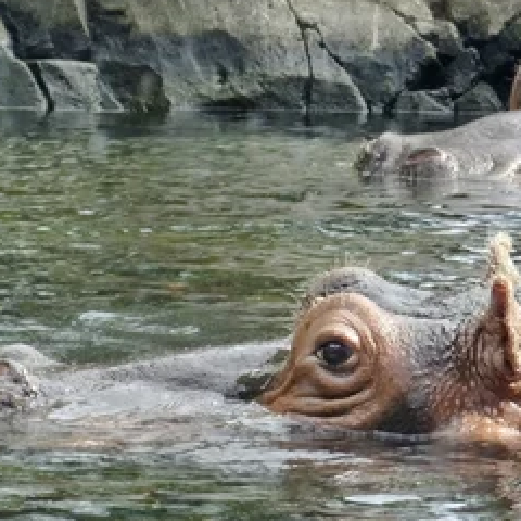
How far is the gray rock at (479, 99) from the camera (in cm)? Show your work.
Opposite edges: (454, 105), (501, 99)
Actual size ≈ 35.5 cm
Apparent size = √((501 - 454)² + (105 - 99)²) = 47 px
Focal length ≈ 2470 px
Depth = focal length · actual size / apparent size = 2470 · 35.5 / 47 = 1865.6 cm
